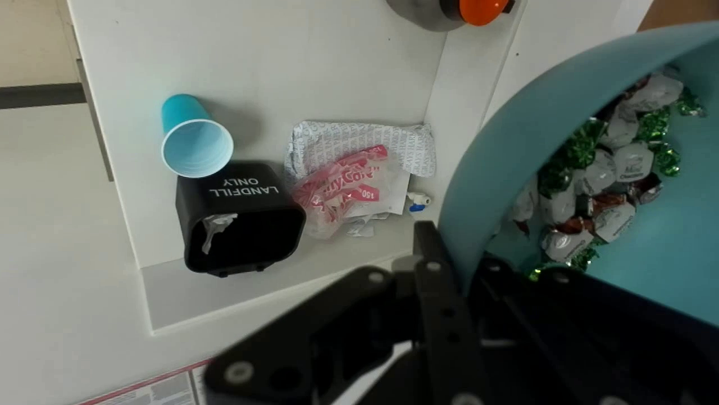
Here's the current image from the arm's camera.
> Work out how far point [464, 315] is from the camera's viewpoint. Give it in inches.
It's about 3.8 inches away.
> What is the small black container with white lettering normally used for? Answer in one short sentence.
It is used for holding trash that goes to landfill.
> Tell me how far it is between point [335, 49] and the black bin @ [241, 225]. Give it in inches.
About 14.2 inches, straight-line.
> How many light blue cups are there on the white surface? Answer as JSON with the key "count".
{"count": 1}
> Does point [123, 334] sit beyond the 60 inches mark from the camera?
No
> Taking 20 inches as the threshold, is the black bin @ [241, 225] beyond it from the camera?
Yes
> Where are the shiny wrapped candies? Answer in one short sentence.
The wrapped candies are in the large blue-green bowl.
